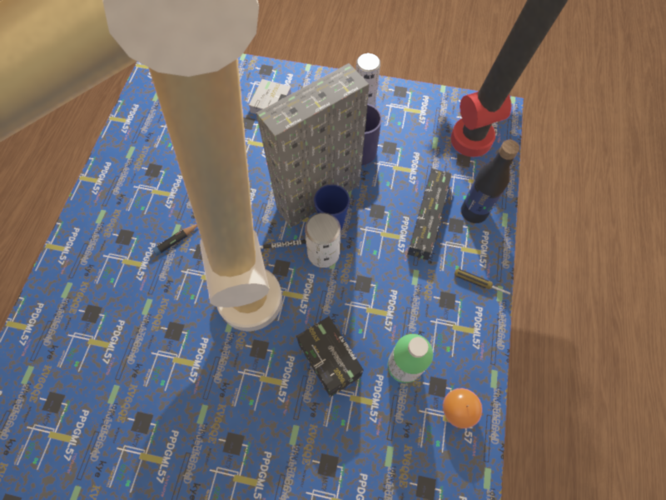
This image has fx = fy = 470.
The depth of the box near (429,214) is 98.6 centimeters.
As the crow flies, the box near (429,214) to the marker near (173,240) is 53.5 centimeters.
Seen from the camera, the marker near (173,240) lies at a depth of 98.6 centimeters.
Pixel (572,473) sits 152.6 centimeters from the camera.
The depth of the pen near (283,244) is 99.2 centimeters.
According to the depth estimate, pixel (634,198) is 194.3 centimeters from the camera.
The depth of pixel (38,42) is 31.4 centimeters.
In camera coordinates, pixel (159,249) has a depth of 97.8 centimeters.
